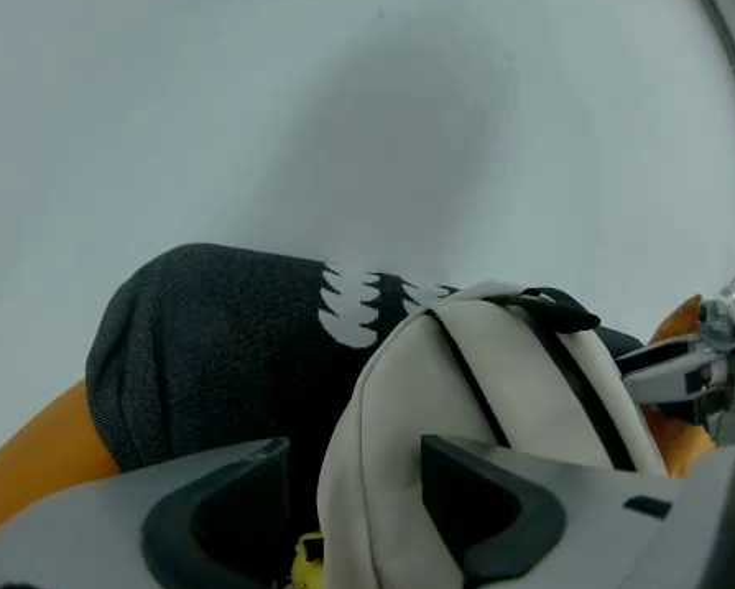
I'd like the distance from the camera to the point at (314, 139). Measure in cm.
roughly 20.4 cm

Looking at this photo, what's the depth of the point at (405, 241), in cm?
roughly 24.1 cm

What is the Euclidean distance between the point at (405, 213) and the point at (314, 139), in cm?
roughly 10.7 cm

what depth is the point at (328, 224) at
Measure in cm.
roughly 22.2 cm

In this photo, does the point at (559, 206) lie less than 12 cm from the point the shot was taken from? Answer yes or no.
no

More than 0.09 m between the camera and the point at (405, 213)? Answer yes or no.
yes

